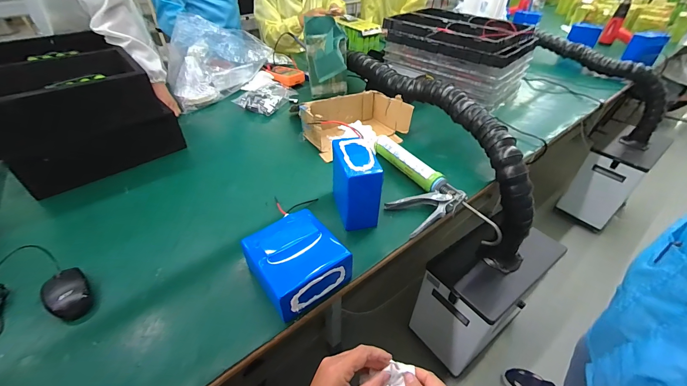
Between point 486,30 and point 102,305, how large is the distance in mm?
1396

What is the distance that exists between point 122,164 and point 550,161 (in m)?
2.741

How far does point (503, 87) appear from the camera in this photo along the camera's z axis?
3.672ft

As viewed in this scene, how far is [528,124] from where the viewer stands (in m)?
1.087

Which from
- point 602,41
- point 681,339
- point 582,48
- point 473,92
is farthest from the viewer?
point 602,41

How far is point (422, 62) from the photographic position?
1206 mm

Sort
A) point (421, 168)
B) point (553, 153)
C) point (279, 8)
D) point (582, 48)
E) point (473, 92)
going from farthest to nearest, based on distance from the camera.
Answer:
point (553, 153), point (279, 8), point (582, 48), point (473, 92), point (421, 168)

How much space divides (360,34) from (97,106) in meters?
1.155

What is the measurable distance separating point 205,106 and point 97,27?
361 mm

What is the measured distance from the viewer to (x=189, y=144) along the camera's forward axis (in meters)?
0.939

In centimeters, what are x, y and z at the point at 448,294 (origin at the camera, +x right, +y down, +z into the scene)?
(31.3, 30.3, 90.5)

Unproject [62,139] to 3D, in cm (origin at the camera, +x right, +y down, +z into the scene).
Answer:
(-65.6, -12.5, 71.1)

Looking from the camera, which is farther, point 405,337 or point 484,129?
point 405,337

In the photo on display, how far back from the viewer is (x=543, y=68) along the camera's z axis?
5.370ft

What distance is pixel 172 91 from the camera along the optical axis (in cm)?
113.1

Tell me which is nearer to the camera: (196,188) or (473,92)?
(196,188)

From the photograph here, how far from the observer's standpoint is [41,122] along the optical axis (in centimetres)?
67.5

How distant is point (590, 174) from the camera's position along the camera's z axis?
1572 mm

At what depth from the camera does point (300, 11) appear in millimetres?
1795

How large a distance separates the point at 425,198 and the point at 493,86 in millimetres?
621

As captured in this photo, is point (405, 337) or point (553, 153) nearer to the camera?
point (405, 337)

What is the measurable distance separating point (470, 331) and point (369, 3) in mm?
2021

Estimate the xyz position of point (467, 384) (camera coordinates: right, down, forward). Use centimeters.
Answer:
(46.8, 72.3, 114.6)
